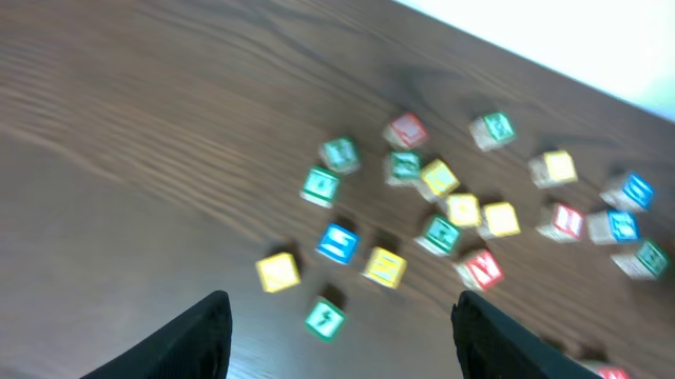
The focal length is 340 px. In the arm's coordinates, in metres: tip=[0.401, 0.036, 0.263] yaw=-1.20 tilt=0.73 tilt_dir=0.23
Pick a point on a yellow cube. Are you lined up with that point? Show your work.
Yellow cube: pixel (277, 270)
Where the gripper would land if lowered vertically: (305, 288)
Offset right in the picture ≈ -0.029 m
Offset up in the picture ≈ 0.018 m
Picture right, in the arm's axes = (cos(yaw), sin(yaw)) = (cos(-1.20), sin(-1.20)) = (0.362, -0.932)
Picture up, in the arm's axes = (-sin(yaw), cos(yaw)) = (0.932, 0.362)
Move = offset right * picture right + offset up * picture up = -0.029 * (0.362, -0.932) + 0.018 * (0.932, 0.362) = (0.006, 0.034) m
Goal = tip + move = (0.401, 0.036) + (0.006, 0.034) = (0.407, 0.070) m
Length of the move = sqrt(0.006^2 + 0.034^2) = 0.035 m
Lined up (within 0.02 m)? 0.035 >= 0.02, so no
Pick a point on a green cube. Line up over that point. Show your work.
Green cube: pixel (324, 321)
Where the gripper would land if lowered vertically: (305, 288)
Offset right in the picture ≈ 0.017 m
Offset up in the picture ≈ -0.028 m
Picture right, in the arm's axes = (cos(yaw), sin(yaw)) = (cos(-1.20), sin(-1.20)) = (0.362, -0.932)
Picture up, in the arm's axes = (-sin(yaw), cos(yaw)) = (0.932, 0.362)
Move = offset right * picture right + offset up * picture up = 0.017 * (0.362, -0.932) + (-0.028) * (0.932, 0.362) = (-0.020, -0.026) m
Goal = tip + move = (0.401, 0.036) + (-0.020, -0.026) = (0.381, 0.010) m
Length of the move = sqrt((-0.020)^2 + (-0.026)^2) = 0.033 m
Already lined up (within 0.02 m)? 0.033 >= 0.02, so no
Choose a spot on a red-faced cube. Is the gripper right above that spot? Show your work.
Red-faced cube: pixel (561, 225)
Where the gripper would land if lowered vertically: (305, 288)
Offset right in the picture ≈ 0.270 m
Offset up in the picture ≈ 0.068 m
Picture right, in the arm's axes = (cos(yaw), sin(yaw)) = (cos(-1.20), sin(-1.20)) = (0.362, -0.932)
Picture up, in the arm's axes = (-sin(yaw), cos(yaw)) = (0.932, 0.362)
Move = offset right * picture right + offset up * picture up = 0.270 * (0.362, -0.932) + 0.068 * (0.932, 0.362) = (0.161, -0.227) m
Goal = tip + move = (0.401, 0.036) + (0.161, -0.227) = (0.562, -0.191) m
Length of the move = sqrt(0.161^2 + (-0.227)^2) = 0.278 m
Lined up (within 0.02 m)? 0.278 >= 0.02, so no
